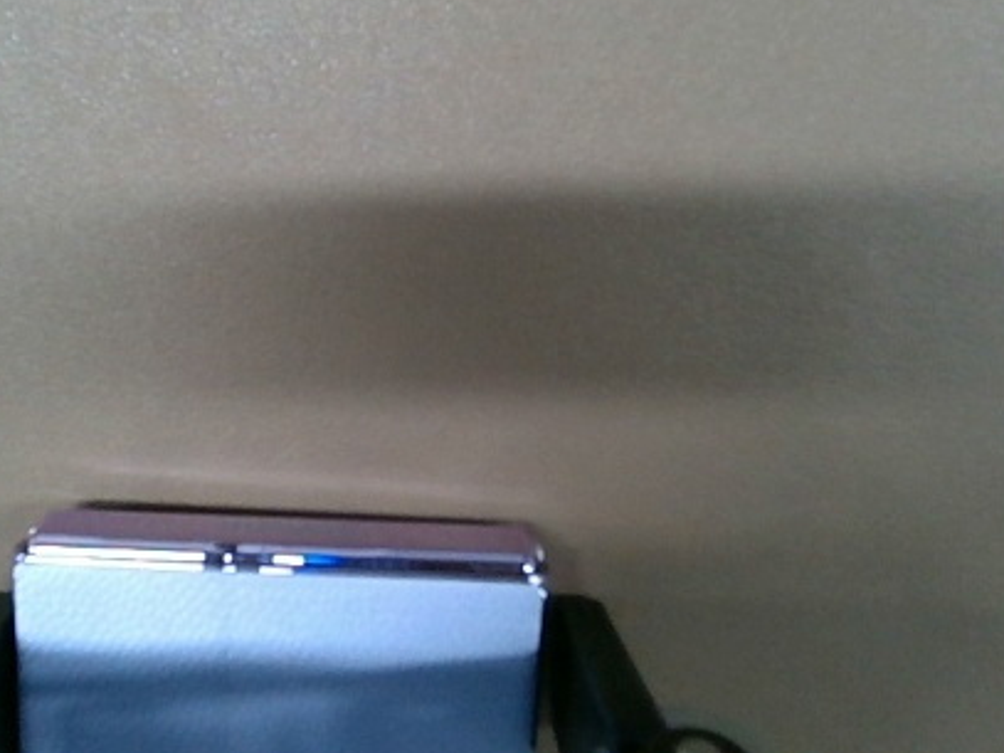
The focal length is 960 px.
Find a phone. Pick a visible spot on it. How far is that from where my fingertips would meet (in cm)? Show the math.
Where the fingertips would meet: pixel (303, 628), depth ≈ 16.4 cm
Phone: pixel (257, 690), depth ≈ 13.4 cm
Forward = object depth - fingertip depth = 13.4 - 16.4 = -3.0 cm
Right of the fingertips ≈ -0.5 cm
Down from the fingertips ≈ -0.2 cm
Total distance = √(forward² + right² + down²) = √((-3.0)² + (-0.5)² + (-0.2)²) = 3.0 cm
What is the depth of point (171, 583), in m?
0.13
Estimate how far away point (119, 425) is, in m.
0.14
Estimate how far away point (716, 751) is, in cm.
10.5
